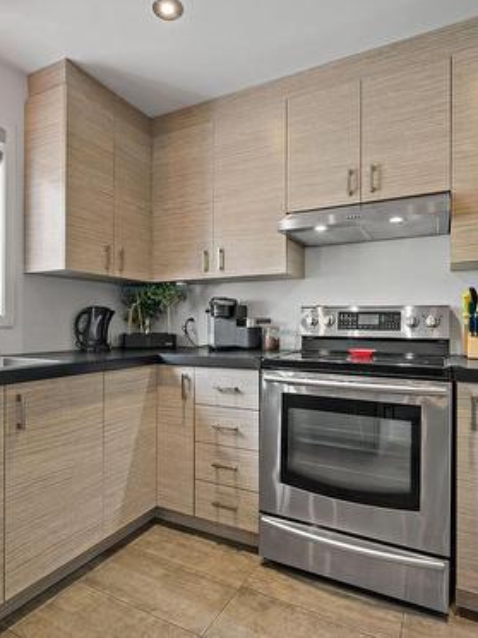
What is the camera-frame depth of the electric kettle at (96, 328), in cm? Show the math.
Edge pixels: (94, 305), (94, 351)
Physical size across the view ≈ 27.8 cm
Size in pixels = 351 − 305 = 46 px
Focal length ≈ 410 px
Depth = focal length × physical size / size in pixels = 410 × 27.8 / 46 = 247.8 cm
